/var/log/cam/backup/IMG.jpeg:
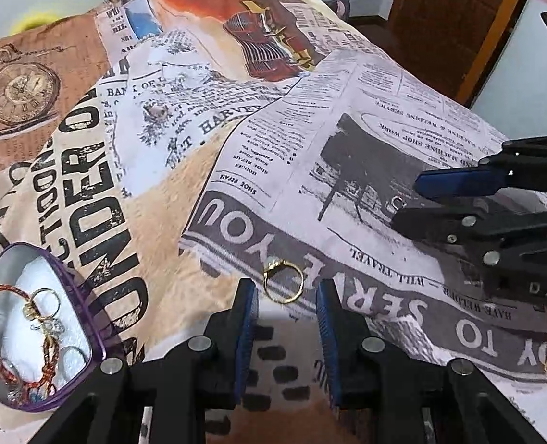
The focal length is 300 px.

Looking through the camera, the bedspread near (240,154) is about 16.0cm away.
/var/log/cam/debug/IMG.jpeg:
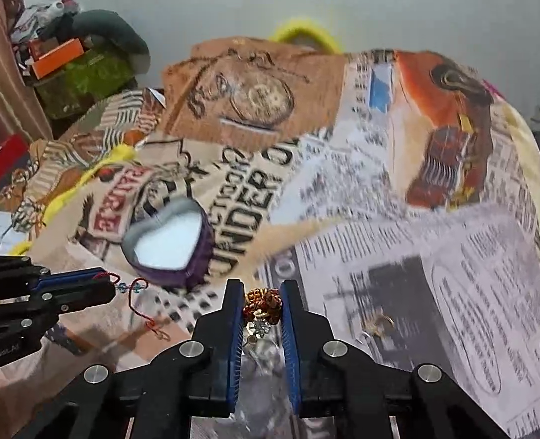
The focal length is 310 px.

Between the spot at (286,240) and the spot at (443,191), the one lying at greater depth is the spot at (443,191).
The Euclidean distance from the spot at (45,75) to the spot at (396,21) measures 168.2cm.
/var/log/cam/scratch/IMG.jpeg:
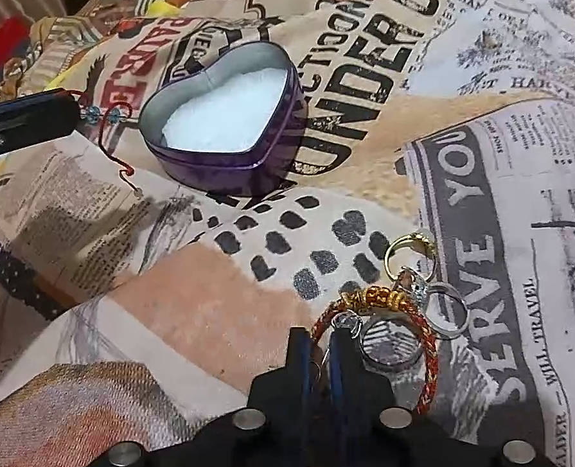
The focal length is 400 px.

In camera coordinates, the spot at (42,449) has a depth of 11.3cm.
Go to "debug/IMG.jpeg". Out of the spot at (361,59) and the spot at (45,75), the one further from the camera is the spot at (45,75).
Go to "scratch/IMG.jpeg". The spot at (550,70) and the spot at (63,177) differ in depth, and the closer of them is the spot at (550,70).
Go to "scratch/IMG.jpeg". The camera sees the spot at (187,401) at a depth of 11.8cm.
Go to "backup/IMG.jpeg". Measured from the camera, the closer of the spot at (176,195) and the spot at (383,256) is the spot at (383,256).
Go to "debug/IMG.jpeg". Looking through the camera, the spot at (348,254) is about 25.9cm away.
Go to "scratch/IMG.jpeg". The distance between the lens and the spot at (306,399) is 8.7cm.
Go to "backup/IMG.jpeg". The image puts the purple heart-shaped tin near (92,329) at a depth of 11.9cm.
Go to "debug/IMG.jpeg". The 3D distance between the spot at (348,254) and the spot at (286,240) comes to 6.4cm.
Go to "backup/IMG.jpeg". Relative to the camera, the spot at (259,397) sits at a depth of 10.0cm.
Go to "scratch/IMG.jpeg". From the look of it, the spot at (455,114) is 18.7cm from the camera.
